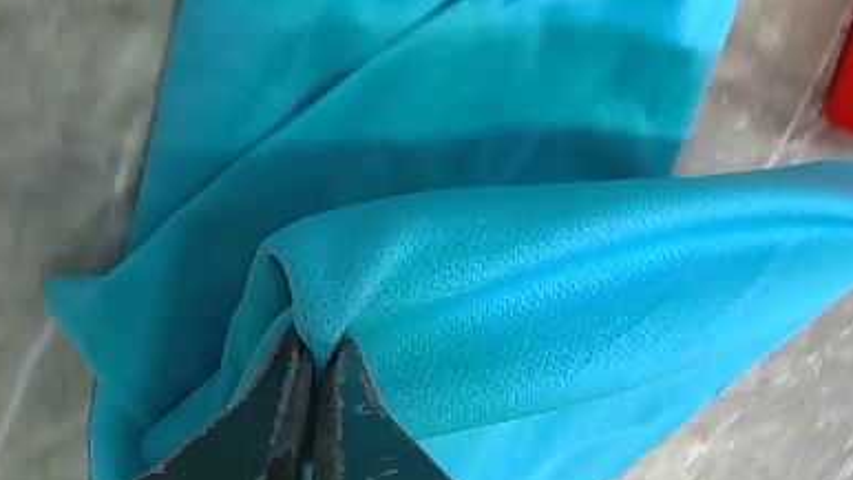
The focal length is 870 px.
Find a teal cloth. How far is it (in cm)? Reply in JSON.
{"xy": [458, 3], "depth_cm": 23.4}
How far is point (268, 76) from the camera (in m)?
0.211
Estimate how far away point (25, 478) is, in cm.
22.1
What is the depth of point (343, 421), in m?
0.102
